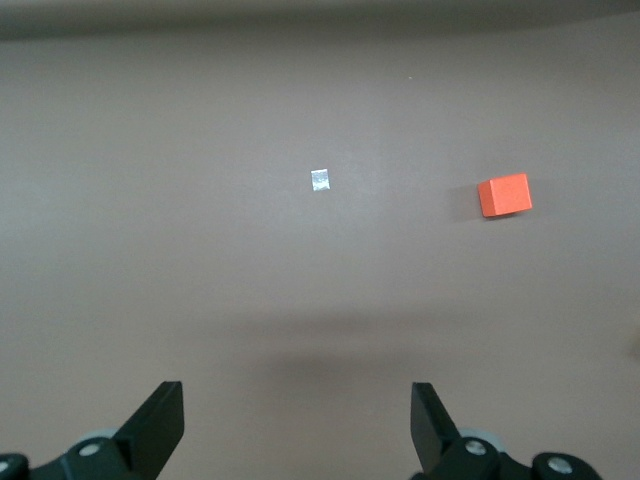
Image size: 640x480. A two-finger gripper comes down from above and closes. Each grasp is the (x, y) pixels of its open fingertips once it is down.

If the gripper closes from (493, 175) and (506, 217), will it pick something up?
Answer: Yes

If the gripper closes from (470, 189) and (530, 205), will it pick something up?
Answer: Yes

